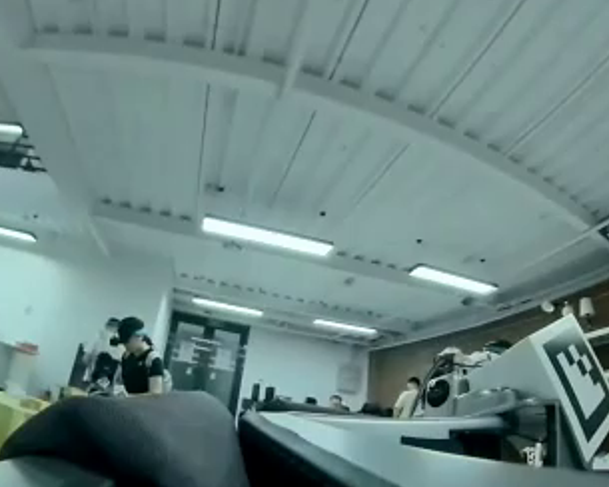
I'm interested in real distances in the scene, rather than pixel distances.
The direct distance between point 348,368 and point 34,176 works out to 5.46m.
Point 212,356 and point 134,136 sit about 3.45m from each other.
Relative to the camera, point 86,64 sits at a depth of 1.32m.
